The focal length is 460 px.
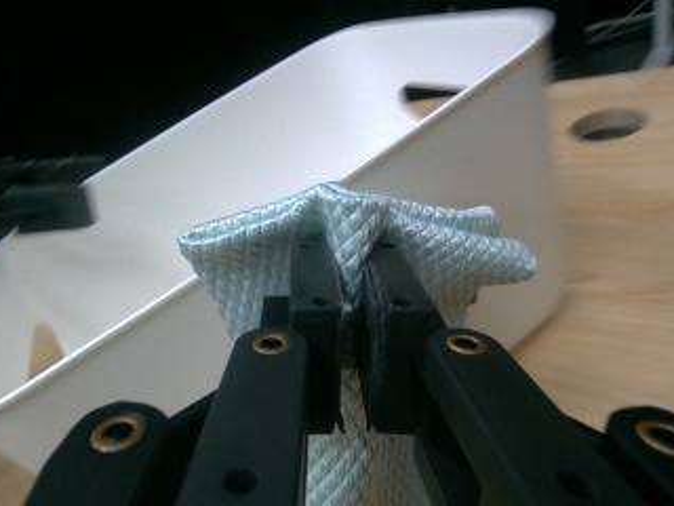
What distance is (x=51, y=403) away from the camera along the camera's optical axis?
121 mm

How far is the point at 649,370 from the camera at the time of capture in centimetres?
21.6

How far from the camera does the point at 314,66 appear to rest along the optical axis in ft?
1.00

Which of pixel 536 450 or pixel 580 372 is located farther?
pixel 580 372

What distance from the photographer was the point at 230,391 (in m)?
0.06

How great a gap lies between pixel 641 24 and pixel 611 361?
1.92 meters

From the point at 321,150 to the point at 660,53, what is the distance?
5.490 feet

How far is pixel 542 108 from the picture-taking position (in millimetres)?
190

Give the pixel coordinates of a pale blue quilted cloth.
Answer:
(357, 247)

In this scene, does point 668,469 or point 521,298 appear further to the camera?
point 521,298

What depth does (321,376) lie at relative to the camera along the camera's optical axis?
0.08 meters

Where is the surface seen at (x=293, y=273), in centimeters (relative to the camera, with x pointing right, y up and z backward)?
(-0.9, -0.4, -8.9)

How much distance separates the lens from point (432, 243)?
4.35 inches

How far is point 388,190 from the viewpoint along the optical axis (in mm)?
165

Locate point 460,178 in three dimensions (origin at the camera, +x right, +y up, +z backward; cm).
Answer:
(4.7, 2.9, -18.0)

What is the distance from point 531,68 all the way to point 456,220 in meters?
0.09

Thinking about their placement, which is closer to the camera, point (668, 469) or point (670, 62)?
point (668, 469)

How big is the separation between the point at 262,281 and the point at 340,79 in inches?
9.31
